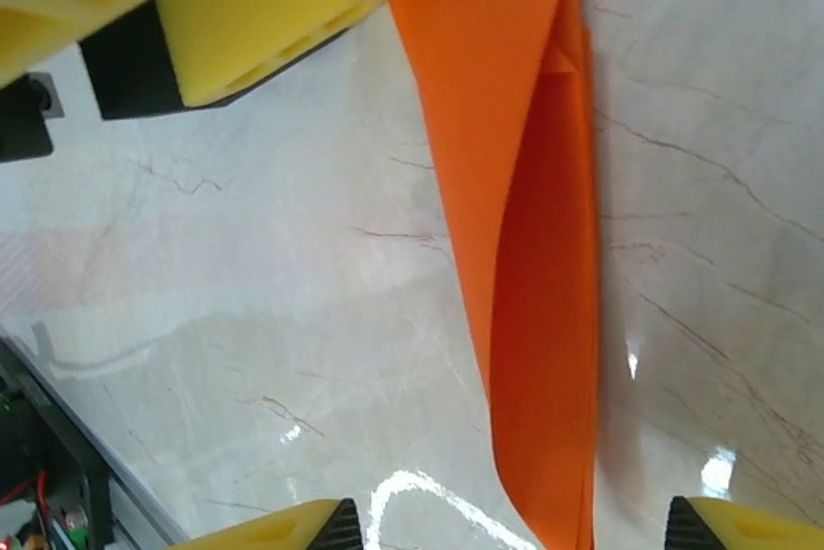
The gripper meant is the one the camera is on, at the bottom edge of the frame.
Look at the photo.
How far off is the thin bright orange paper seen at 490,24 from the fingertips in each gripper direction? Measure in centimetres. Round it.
0 cm to the left, 7 cm up, 5 cm forward
